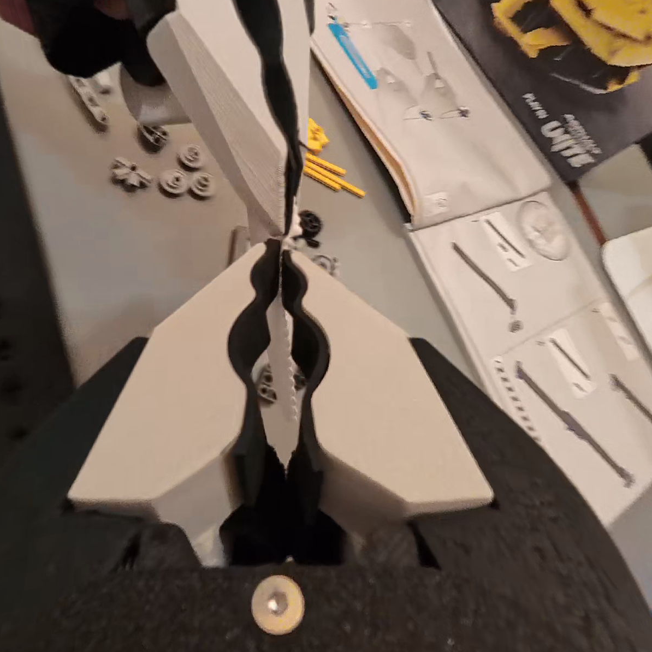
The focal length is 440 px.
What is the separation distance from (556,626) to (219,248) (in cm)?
26.5

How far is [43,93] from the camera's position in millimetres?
259

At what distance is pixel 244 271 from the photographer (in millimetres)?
117

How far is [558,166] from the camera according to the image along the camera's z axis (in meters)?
0.479

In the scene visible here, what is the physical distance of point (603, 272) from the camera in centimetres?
46.7

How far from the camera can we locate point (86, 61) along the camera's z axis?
0.126 meters

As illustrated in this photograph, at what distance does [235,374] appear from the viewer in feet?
0.281

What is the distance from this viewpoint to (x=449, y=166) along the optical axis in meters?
0.380

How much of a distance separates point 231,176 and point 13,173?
0.592ft

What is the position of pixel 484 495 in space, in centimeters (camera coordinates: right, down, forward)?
(2.3, 2.5, 6.9)

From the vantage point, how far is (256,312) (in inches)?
4.15

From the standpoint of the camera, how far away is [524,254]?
413 mm

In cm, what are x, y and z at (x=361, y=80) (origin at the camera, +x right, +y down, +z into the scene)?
(2.8, -21.8, 38.0)

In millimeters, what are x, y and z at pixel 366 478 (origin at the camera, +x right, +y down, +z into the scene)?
(5, 23, 69)
